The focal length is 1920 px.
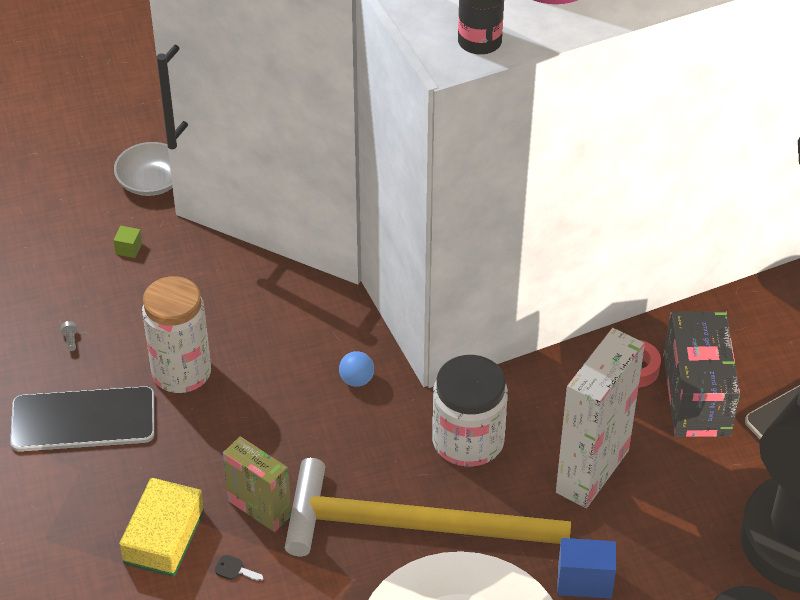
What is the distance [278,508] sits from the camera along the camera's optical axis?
2017mm

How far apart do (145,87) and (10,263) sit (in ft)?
1.117

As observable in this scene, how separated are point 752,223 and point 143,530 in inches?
30.70

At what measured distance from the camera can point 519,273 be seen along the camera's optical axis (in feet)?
6.860

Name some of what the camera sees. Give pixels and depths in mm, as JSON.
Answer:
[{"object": "sponge", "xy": [162, 527], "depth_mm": 1996}, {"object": "key", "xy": [234, 569], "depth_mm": 2003}]

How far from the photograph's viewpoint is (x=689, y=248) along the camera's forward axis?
2193mm

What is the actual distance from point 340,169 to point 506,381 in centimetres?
30.5

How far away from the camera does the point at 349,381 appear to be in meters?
2.150

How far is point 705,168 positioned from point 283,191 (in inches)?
19.04

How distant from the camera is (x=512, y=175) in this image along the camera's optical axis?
1969 millimetres

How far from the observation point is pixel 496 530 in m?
2.017

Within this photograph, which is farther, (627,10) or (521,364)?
(521,364)

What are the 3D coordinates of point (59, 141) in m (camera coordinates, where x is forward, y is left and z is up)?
(2.437, 0.433, 0.201)

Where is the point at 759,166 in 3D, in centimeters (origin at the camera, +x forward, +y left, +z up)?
(213.9, -40.1, 14.9)

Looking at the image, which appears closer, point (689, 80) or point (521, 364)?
point (689, 80)

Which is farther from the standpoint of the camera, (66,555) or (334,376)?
(334,376)

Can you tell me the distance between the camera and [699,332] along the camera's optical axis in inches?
83.65

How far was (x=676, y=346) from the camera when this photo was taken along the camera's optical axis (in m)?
2.111
